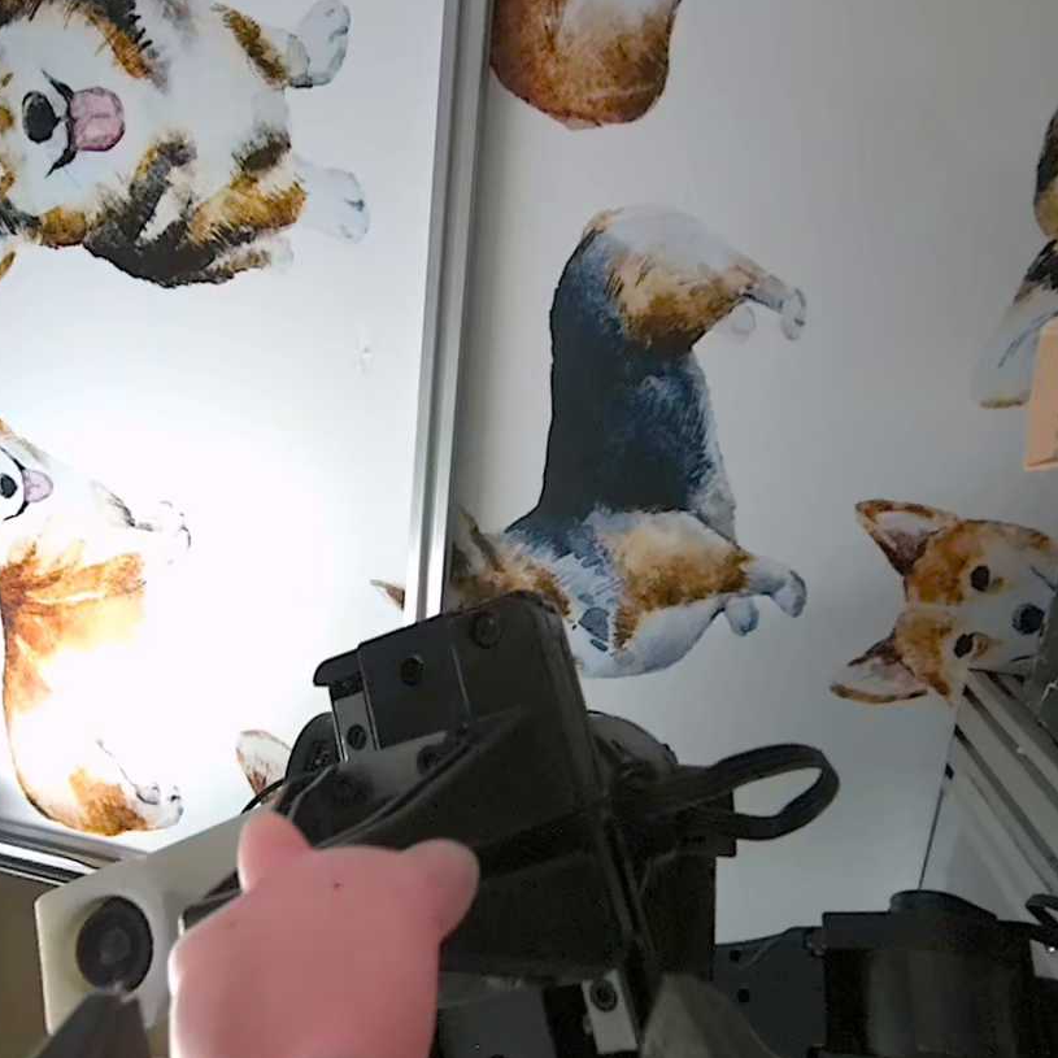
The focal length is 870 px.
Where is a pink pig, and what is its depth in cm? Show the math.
Position in the image: (303, 982)
Edge pixels: (177, 944), (434, 1018)
Size in the image = sqrt((434 - 177)^2 + (1018 - 944)^2) = 267 px
Real size ≈ 3.4 cm
Depth = focal length * real size / size in the image = 870 * 3.4 / 267 = 11.1 cm
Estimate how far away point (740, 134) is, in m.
0.58
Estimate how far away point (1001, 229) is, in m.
0.56
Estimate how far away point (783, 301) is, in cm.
59.8
